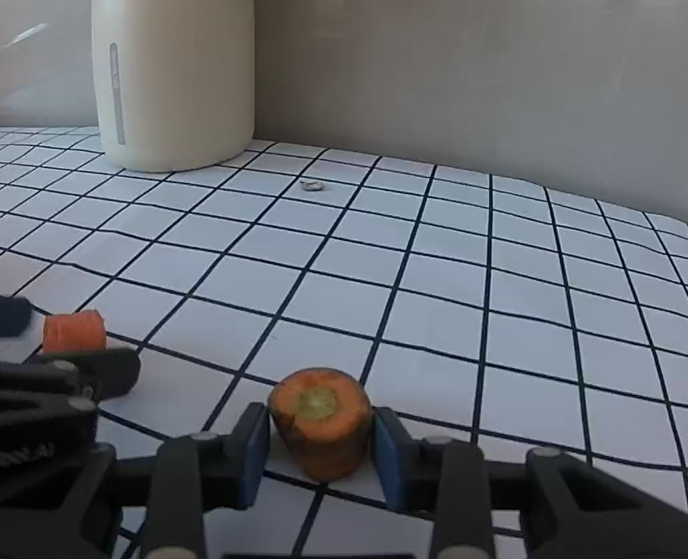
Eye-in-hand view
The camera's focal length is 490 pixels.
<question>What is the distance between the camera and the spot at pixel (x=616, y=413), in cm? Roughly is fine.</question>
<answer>About 18 cm</answer>
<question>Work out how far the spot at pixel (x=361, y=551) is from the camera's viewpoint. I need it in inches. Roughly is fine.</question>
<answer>About 5 in</answer>
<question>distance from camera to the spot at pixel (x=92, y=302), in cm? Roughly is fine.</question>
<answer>About 22 cm</answer>
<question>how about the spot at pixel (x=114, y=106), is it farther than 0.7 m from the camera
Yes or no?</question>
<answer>No</answer>
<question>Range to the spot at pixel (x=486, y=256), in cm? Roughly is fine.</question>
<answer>About 28 cm</answer>
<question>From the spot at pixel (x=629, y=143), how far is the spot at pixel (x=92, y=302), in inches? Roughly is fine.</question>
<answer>About 16 in</answer>
